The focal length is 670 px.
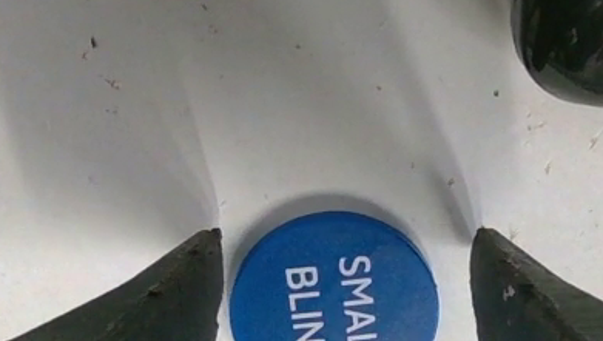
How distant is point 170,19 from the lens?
141 millimetres

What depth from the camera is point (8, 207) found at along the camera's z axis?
0.504 ft

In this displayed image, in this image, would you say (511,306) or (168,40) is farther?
(168,40)

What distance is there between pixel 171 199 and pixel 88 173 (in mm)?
19

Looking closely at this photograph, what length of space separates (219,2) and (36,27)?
39 mm

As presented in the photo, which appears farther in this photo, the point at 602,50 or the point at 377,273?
the point at 377,273

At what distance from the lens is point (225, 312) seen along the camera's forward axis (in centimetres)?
15.9

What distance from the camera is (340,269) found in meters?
0.149

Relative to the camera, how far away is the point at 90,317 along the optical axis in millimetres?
97

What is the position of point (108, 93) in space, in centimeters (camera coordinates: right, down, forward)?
(-4.1, -1.7, 14.6)

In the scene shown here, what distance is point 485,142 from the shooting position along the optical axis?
14.6 centimetres

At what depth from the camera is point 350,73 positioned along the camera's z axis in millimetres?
143

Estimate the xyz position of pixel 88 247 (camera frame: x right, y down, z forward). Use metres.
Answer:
(-0.048, 0.018, 0.156)

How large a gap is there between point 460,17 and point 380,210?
46mm

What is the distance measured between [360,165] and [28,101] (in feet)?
0.239

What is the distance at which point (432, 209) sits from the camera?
15.0cm

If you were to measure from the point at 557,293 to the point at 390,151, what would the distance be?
56mm

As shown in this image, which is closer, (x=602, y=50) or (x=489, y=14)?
(x=602, y=50)

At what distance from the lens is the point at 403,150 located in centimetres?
14.7

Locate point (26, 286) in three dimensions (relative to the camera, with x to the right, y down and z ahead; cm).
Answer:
(-6.3, 2.7, 15.9)

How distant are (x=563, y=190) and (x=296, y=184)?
0.061m
